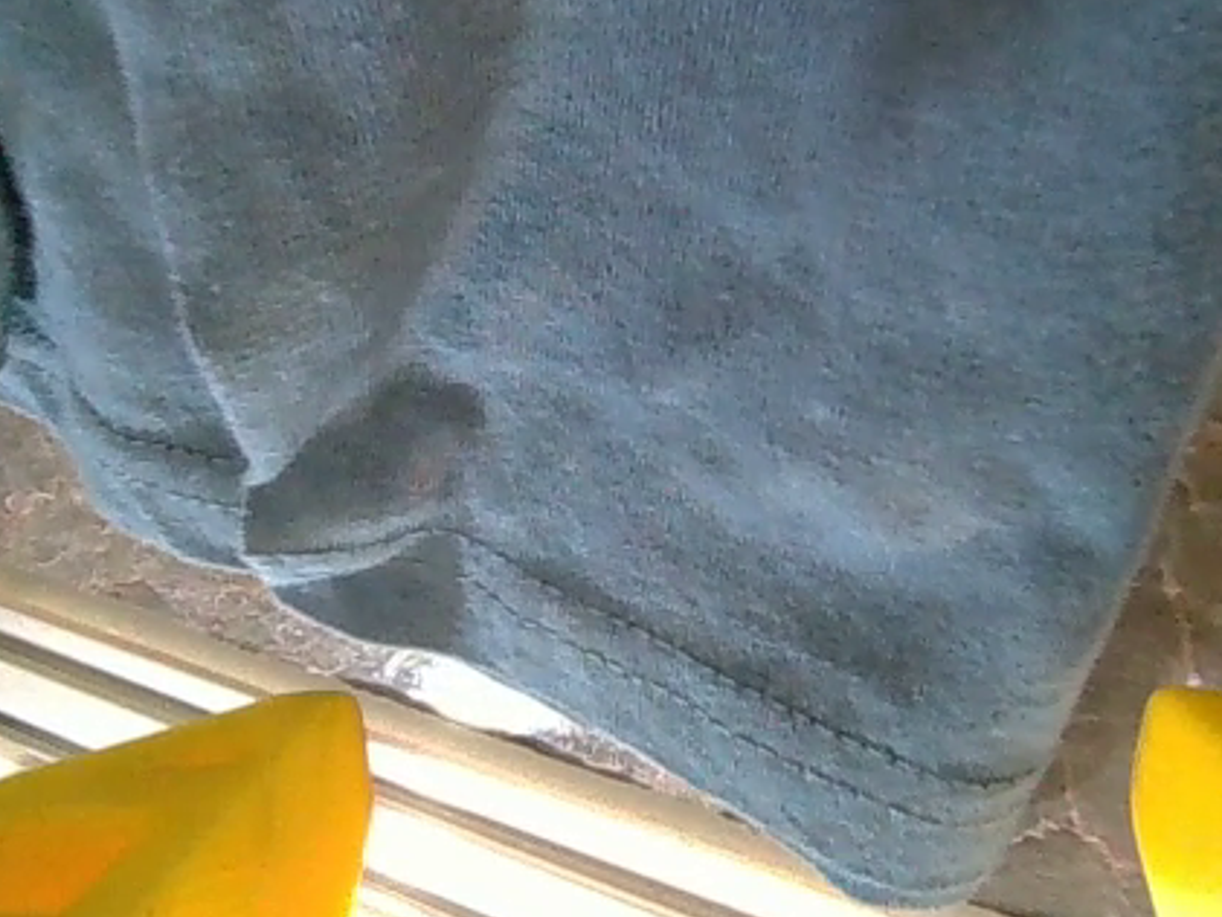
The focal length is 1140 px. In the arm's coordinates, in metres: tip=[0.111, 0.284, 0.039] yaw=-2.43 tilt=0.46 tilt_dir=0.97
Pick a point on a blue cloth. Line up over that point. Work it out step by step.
Blue cloth: at (596, 152)
Going straight down, the gripper lands at: (824, 611)
Gap right in the image ≈ -0.022 m
Gap up in the image ≈ 0.042 m
Image right, in the arm's axes = (cos(yaw), sin(yaw)) = (cos(-2.43), sin(-2.43)) = (-0.757, -0.653)
Image up, in the arm's axes = (-sin(yaw), cos(yaw)) = (0.653, -0.757)
Move = gap right × image right + gap up × image up = -0.022 × (-0.757, -0.653) + 0.042 × (0.653, -0.757) = (0.044, -0.017) m
Goal = tip + move = (0.111, 0.284) + (0.044, -0.017) = (0.155, 0.267) m
Length of the move = √(0.044² + (-0.017)²) = 0.047 m
Already lined up (within 0.02 m)? 0.047 ≥ 0.02, so no
